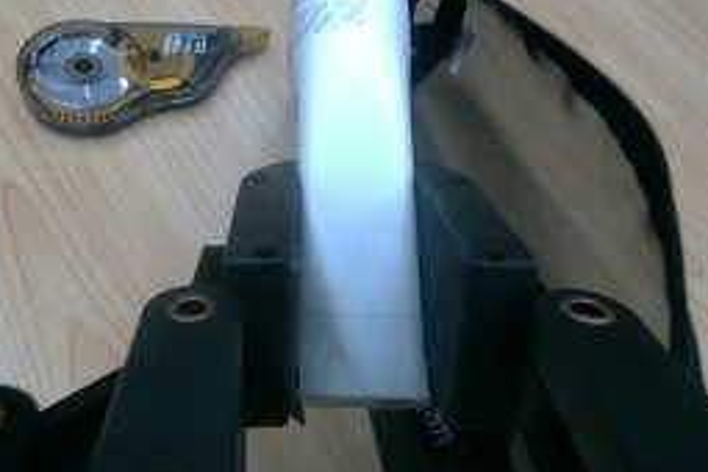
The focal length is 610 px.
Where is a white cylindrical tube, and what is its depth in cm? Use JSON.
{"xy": [348, 118], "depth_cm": 11.2}
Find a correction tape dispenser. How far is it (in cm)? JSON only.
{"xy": [123, 73], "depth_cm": 23.1}
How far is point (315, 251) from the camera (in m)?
0.098
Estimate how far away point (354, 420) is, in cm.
19.0
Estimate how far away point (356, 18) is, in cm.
12.3
